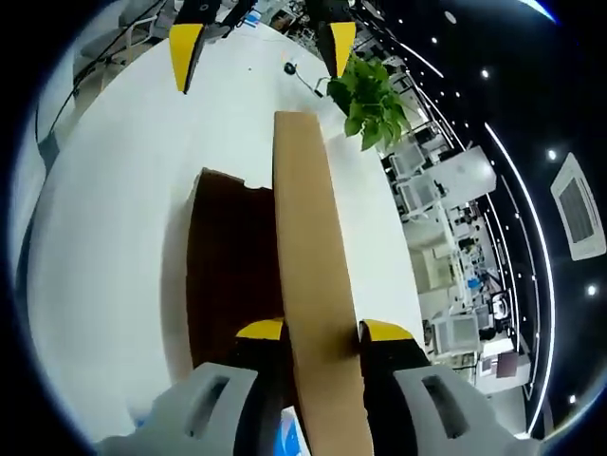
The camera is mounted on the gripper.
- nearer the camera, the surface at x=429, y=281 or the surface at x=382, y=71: The surface at x=382, y=71
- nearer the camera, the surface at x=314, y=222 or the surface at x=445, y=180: The surface at x=314, y=222
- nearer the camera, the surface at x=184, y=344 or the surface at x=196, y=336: The surface at x=196, y=336
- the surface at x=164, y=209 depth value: 229 millimetres
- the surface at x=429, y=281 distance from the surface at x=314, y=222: 3970 millimetres
